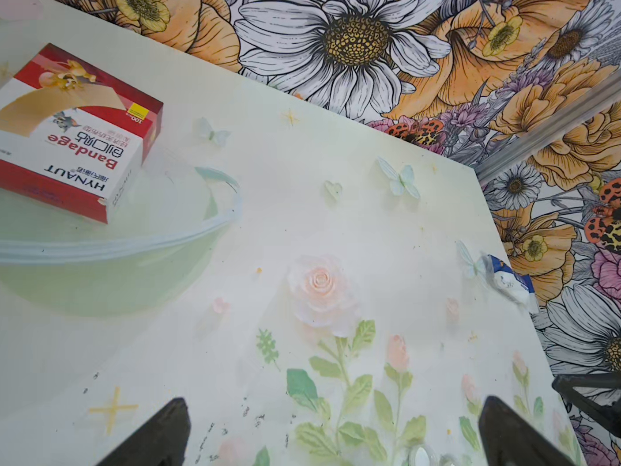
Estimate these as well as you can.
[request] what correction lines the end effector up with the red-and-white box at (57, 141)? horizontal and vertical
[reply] Left by 24.3 centimeters / up by 4.9 centimeters.
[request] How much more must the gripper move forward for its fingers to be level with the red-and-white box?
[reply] 20.6 centimeters.
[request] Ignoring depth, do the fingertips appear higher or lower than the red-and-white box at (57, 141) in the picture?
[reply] Lower.
